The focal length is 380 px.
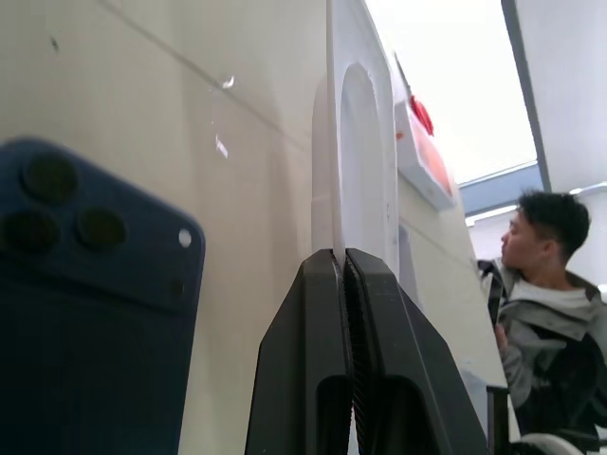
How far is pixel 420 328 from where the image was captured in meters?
0.07

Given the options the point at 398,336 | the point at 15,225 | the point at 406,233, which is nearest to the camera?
the point at 398,336

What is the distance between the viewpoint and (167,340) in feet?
0.44

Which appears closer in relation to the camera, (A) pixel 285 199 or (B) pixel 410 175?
(A) pixel 285 199

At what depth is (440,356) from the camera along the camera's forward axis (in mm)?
64

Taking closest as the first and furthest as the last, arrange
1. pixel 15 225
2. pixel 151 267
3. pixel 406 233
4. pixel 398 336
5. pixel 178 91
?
pixel 398 336 → pixel 15 225 → pixel 151 267 → pixel 178 91 → pixel 406 233

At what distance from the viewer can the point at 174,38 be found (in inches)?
7.53

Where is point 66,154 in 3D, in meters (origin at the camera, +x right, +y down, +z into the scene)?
(-0.077, -0.024, 0.119)

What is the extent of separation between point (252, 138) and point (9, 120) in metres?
0.13

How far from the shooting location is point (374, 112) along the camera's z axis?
7.19 inches

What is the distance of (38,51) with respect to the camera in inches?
5.10

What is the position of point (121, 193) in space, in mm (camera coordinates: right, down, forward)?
(-66, -13, 133)

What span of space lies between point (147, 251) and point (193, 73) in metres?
0.11

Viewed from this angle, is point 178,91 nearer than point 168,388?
No

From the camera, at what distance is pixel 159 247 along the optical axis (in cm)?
14.1

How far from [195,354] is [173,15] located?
0.17 metres

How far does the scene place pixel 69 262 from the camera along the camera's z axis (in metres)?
0.11

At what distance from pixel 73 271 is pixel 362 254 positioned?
88 mm

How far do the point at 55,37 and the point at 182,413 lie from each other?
0.480 ft

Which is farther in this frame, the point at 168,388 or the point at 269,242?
the point at 269,242

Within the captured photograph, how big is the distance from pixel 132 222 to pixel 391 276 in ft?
0.32

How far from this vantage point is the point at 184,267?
14.8cm

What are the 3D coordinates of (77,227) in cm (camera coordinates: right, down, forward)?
(-7.1, -0.1, 11.6)
